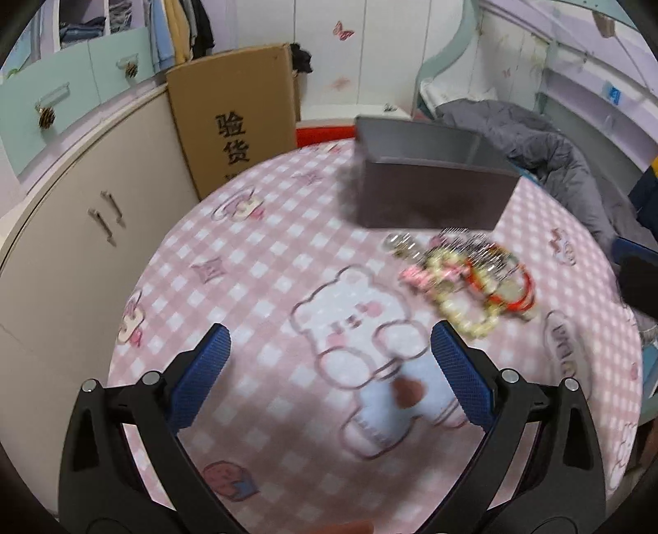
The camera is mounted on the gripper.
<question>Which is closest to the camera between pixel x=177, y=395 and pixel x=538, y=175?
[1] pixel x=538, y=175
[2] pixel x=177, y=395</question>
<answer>2</answer>
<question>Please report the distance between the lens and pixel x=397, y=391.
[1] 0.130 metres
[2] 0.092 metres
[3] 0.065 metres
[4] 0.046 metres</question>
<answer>1</answer>
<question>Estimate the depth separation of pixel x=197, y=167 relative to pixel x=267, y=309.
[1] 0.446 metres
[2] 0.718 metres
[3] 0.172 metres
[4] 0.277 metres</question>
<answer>2</answer>
